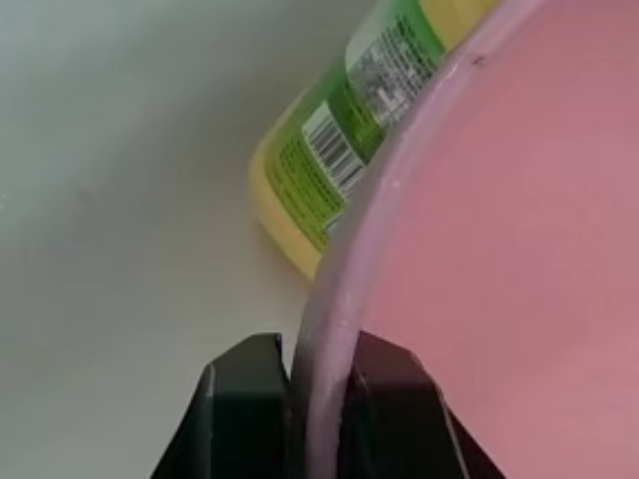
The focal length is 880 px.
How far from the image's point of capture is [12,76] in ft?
0.983

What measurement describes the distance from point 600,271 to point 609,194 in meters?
0.012

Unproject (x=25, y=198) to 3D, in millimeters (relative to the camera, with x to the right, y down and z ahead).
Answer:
(-98, -14, 287)

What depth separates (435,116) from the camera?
0.080 meters

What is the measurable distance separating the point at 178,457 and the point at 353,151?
15.5 cm

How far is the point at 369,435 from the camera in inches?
2.76

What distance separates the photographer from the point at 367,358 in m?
0.079

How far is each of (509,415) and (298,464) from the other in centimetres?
6.8

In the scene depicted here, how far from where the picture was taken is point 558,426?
0.442 feet

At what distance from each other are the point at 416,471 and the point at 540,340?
7.1 cm

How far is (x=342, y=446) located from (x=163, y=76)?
0.856 feet

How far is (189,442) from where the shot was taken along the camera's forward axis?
7.1 cm

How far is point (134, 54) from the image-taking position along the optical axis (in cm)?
31.6

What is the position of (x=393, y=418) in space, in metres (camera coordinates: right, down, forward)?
(0.006, 0.015, 0.071)

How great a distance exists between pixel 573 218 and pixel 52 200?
0.663ft

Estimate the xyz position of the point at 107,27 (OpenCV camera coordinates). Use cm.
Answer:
(-7.7, -7.7, 31.7)

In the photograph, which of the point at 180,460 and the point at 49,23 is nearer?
the point at 180,460

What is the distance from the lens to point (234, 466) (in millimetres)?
66

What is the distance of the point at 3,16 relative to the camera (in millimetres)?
306
